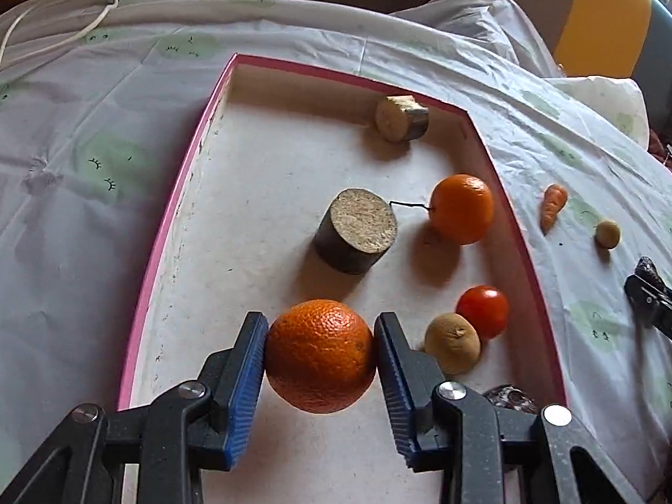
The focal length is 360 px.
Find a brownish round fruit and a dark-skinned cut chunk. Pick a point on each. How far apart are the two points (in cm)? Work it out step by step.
Brownish round fruit: at (452, 343), depth ≈ 14.4 cm
Dark-skinned cut chunk: at (356, 237), depth ≈ 16.1 cm
Gap across the image ≈ 6.2 cm
Depth gap = 16.1 - 14.4 = 1.7 cm
Straight-line distance = √(gap across the image² + depth gap²) = √(6.2² + 1.7²) = 6.4 cm
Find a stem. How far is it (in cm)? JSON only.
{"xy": [410, 205], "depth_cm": 21.8}
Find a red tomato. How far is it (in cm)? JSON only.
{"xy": [482, 310], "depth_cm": 15.8}
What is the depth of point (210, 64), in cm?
26.5
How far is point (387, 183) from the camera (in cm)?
22.5
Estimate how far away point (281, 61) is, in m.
0.235
